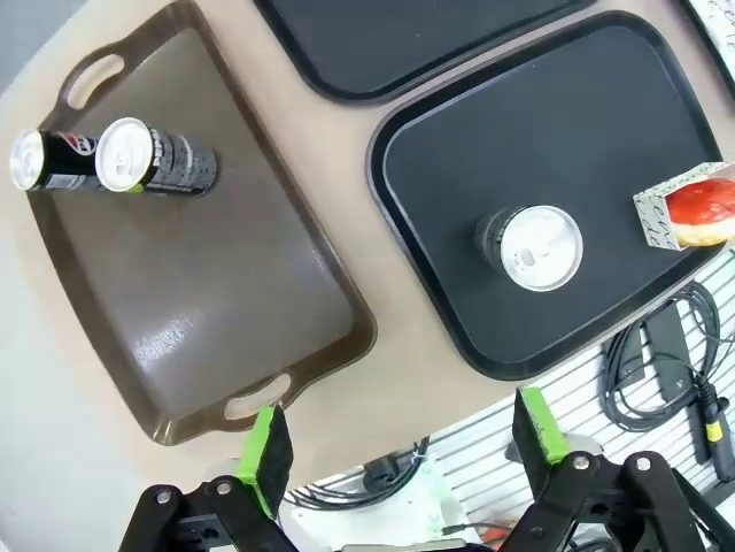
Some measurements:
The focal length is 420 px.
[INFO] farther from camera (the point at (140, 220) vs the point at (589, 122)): The point at (140, 220).
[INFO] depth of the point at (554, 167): 13 inches.
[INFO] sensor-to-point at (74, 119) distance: 14 inches.
